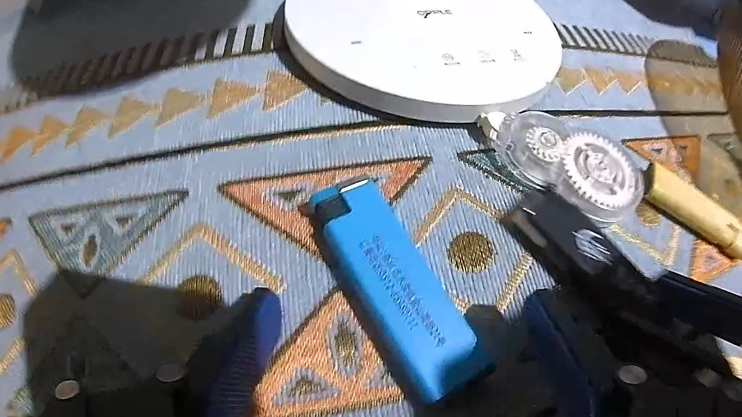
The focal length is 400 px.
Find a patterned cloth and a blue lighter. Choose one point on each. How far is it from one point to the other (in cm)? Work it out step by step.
Patterned cloth: pixel (89, 211), depth: about 12.7 cm
Blue lighter: pixel (434, 347), depth: about 11.1 cm
Gap in the image plane: about 14.5 cm
Depth gap = 12.7 - 11.1 = 1.6 cm
Total distance = sqrt(gap in the image plane^2 + depth gap^2) = sqrt(14.5^2 + 1.6^2) = 14.6 cm
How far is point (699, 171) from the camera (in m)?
0.193
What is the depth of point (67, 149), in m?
0.140
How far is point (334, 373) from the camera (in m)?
0.114
